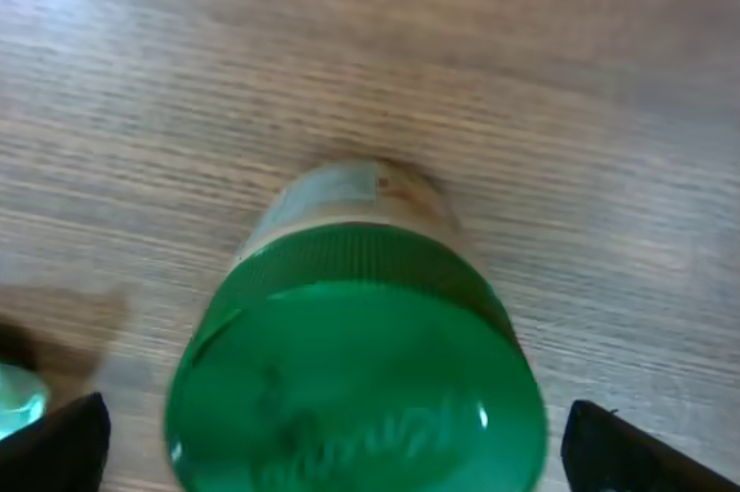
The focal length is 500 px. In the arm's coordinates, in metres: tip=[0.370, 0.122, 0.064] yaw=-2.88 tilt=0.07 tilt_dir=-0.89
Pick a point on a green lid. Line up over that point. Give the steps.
Green lid: pixel (356, 395)
Spot straight below the gripper: (334, 422)
Error right in the image ≈ 0.004 m
Error up in the image ≈ 0.019 m
Image right, in the arm's axes = (cos(yaw), sin(yaw)) = (cos(-2.88), sin(-2.88)) = (-0.966, -0.259)
Image up, in the arm's axes = (-sin(yaw), cos(yaw)) = (0.259, -0.966)
Move = error right * image right + error up * image up = 0.004 * (-0.966, -0.259) + 0.019 * (0.259, -0.966) = (0.001, -0.019) m
Goal = tip + move = (0.370, 0.122) + (0.001, -0.019) = (0.371, 0.103) m
Distance to move = sqrt(0.001^2 + (-0.019)^2) = 0.019 m
Lined up already (within 0.02 m)? 0.019 < 0.02, so yes
